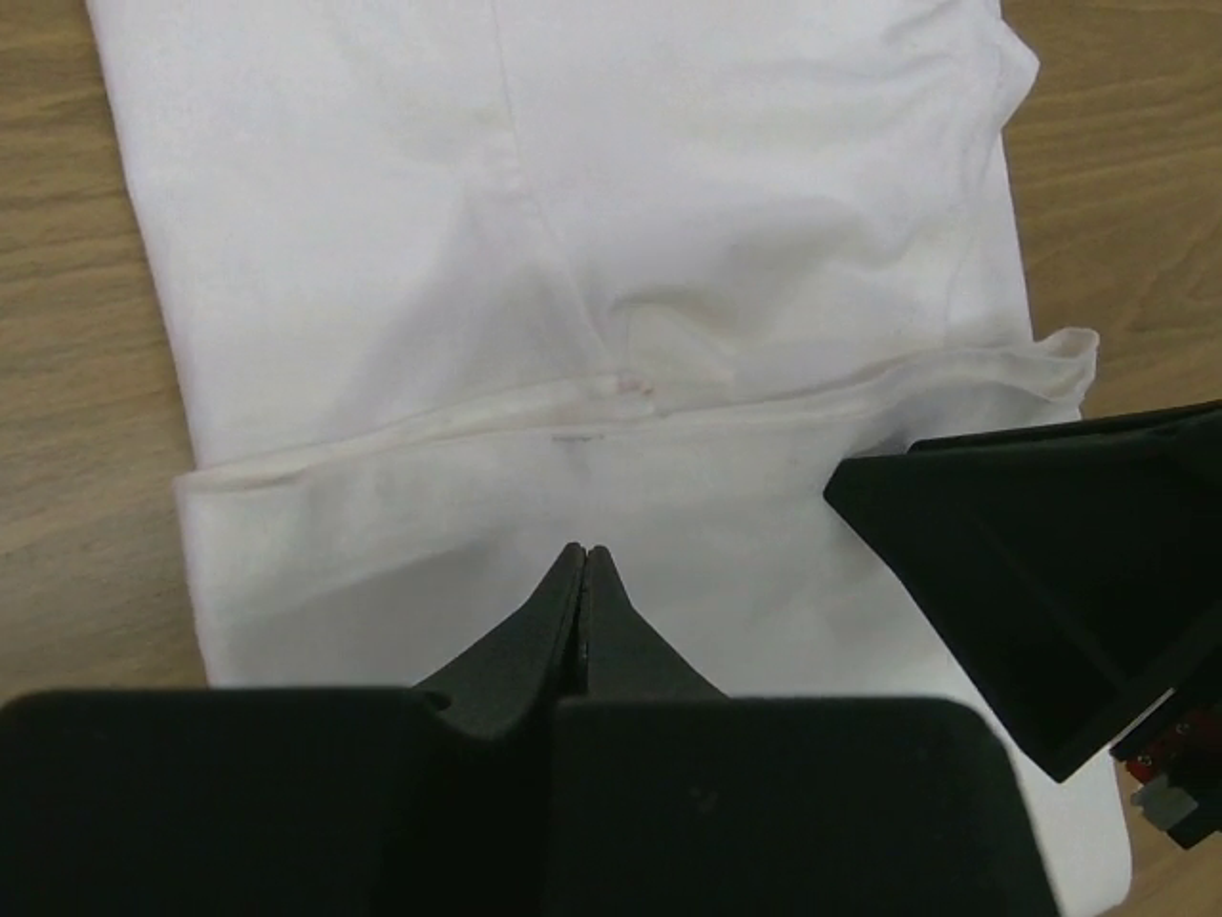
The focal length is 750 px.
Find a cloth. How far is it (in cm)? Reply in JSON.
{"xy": [524, 277], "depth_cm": 18.3}
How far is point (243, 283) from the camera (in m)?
0.160
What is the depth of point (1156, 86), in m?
0.287
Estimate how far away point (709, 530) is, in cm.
19.9
